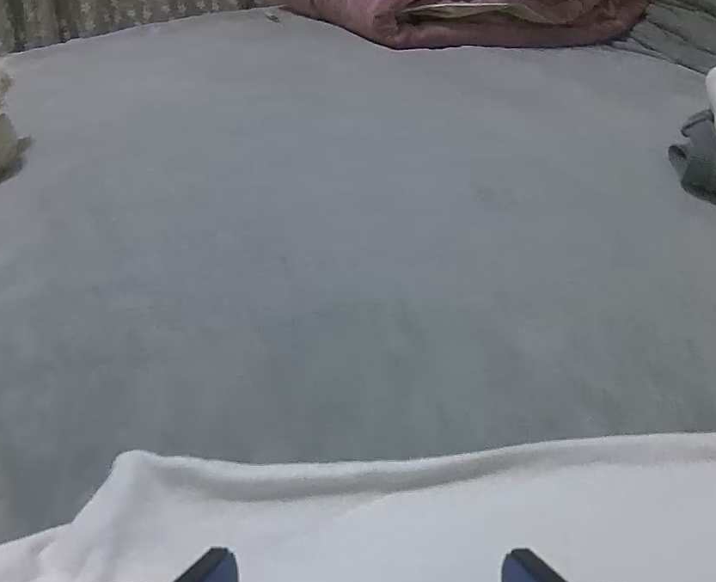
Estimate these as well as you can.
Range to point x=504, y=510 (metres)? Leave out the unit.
0.188
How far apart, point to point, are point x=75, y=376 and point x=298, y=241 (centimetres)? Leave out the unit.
14.6
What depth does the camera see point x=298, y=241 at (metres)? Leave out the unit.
0.357
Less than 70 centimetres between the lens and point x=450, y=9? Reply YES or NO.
NO
